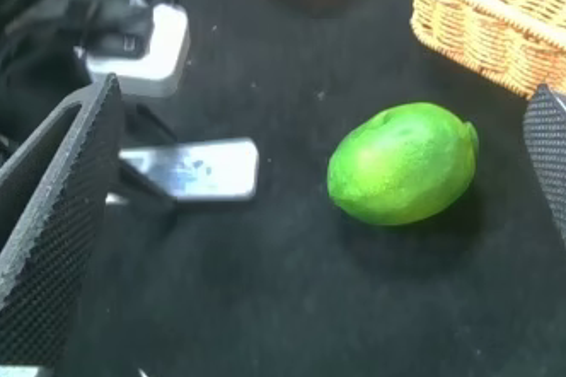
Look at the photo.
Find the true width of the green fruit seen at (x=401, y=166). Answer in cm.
Roughly 7.7 cm.
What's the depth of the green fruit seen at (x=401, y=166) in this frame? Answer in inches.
Roughly 11.1 in.
